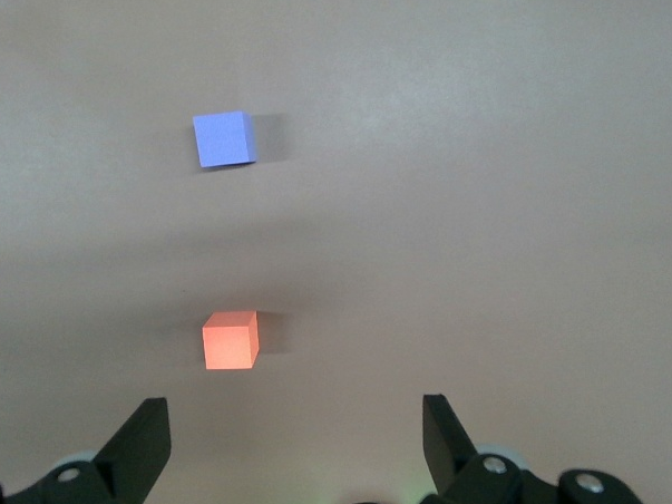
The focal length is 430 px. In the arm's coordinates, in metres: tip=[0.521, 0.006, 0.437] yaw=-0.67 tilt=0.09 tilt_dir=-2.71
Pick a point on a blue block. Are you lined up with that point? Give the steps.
Blue block: pixel (224, 135)
Going straight down, the gripper lands at: (326, 227)
Error right in the image: about -0.117 m
Error up in the image: about 0.123 m
Image right, in the arm's axes = (cos(yaw), sin(yaw)) = (cos(-0.67), sin(-0.67)) = (0.784, -0.621)
Image up, in the arm's axes = (-sin(yaw), cos(yaw)) = (0.621, 0.784)
Move = error right * image right + error up * image up = -0.117 * (0.784, -0.621) + 0.123 * (0.621, 0.784) = (-0.015, 0.169) m
Target = tip + move = (0.521, 0.006) + (-0.015, 0.169) = (0.506, 0.175) m
Length of the move = sqrt((-0.015)^2 + 0.169^2) = 0.170 m
Lined up (within 0.02 m)? 0.170 >= 0.02, so no
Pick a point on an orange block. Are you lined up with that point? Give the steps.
Orange block: pixel (231, 347)
Going straight down, the gripper lands at: (326, 227)
Error right in the image: about -0.125 m
Error up in the image: about -0.149 m
Image right, in the arm's axes = (cos(yaw), sin(yaw)) = (cos(-0.67), sin(-0.67)) = (0.784, -0.621)
Image up, in the arm's axes = (-sin(yaw), cos(yaw)) = (0.621, 0.784)
Move = error right * image right + error up * image up = -0.125 * (0.784, -0.621) + (-0.149) * (0.621, 0.784) = (-0.191, -0.039) m
Target = tip + move = (0.521, 0.006) + (-0.191, -0.039) = (0.330, -0.033) m
Length of the move = sqrt((-0.191)^2 + (-0.039)^2) = 0.195 m
Lined up (within 0.02 m)? 0.195 >= 0.02, so no
